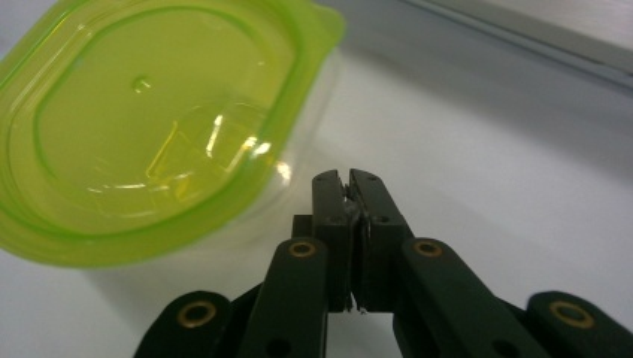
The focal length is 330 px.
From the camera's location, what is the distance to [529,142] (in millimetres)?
131

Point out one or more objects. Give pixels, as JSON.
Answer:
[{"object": "green lid", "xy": [150, 127]}]

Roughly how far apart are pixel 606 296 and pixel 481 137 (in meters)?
0.068

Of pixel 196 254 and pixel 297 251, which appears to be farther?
pixel 196 254

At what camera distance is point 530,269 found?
0.112 m

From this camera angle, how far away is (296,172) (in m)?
0.137

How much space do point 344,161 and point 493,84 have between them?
0.076m

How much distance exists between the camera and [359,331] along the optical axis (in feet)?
0.369

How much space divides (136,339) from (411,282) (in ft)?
0.370

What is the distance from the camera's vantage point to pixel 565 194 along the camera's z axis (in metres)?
0.120

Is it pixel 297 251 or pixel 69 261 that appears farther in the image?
pixel 69 261

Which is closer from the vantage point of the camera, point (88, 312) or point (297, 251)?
point (297, 251)

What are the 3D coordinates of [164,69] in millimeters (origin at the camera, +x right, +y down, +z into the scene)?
(-80, -59, 172)

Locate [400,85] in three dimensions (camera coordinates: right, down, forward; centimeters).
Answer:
(4.0, -4.4, 15.0)

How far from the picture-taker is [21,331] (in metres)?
0.132

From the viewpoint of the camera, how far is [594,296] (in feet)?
0.349

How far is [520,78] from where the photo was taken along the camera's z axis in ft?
0.468

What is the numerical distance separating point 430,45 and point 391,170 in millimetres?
70
